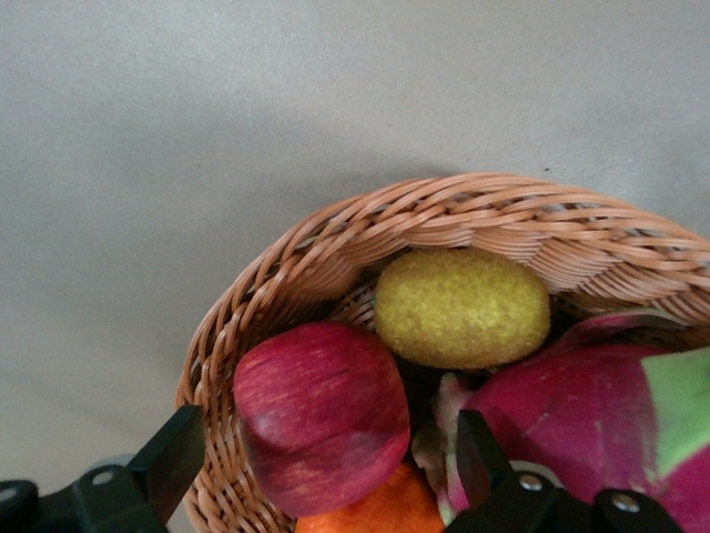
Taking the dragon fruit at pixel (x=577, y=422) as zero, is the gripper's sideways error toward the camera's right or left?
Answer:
Left
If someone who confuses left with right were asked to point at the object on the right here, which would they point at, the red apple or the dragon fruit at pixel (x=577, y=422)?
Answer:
The red apple
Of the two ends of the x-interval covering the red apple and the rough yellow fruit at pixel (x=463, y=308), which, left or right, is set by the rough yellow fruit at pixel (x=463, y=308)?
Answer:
Right
